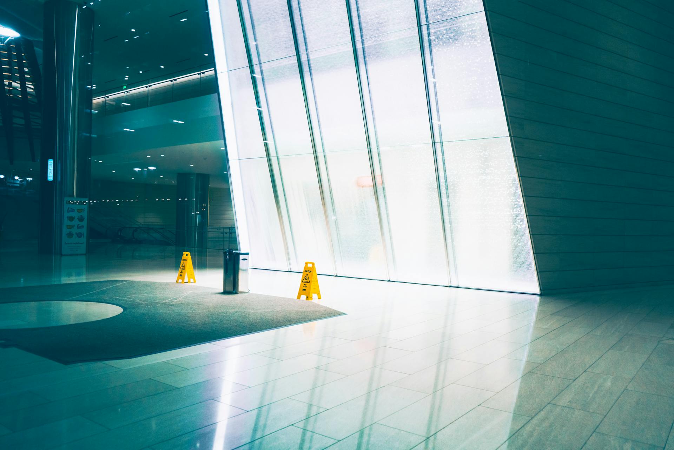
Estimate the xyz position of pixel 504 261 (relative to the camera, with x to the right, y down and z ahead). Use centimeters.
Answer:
(370, 80, 1044)

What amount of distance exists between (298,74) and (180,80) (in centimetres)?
945

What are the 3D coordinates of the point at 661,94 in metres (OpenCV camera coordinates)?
(8.39, -3.37, 12.25)

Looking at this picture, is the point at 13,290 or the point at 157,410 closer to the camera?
the point at 157,410

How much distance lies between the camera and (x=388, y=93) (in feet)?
37.2

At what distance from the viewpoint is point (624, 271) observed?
1134cm

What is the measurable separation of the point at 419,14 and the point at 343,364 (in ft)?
26.5

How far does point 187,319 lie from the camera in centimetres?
700

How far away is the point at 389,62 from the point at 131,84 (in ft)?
48.8

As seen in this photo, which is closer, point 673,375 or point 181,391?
point 181,391

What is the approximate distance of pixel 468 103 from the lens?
33.0ft

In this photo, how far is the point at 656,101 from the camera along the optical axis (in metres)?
12.1

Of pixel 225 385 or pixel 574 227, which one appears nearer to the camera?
pixel 225 385

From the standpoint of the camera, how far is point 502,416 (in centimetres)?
362

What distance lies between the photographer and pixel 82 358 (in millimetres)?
4863

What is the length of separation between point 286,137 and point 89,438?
11.0 m

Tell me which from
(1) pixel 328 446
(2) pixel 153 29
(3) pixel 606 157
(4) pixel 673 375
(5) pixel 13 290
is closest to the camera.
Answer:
(1) pixel 328 446

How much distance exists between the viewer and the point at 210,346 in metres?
5.58

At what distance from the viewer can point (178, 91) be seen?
20141 mm

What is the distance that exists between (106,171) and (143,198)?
11.2 ft

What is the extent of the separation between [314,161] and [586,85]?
6.87 metres

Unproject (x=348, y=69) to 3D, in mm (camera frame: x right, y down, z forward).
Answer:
(285, -3888, 11820)

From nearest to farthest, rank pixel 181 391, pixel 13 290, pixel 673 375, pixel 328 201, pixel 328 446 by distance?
pixel 328 446, pixel 181 391, pixel 673 375, pixel 13 290, pixel 328 201
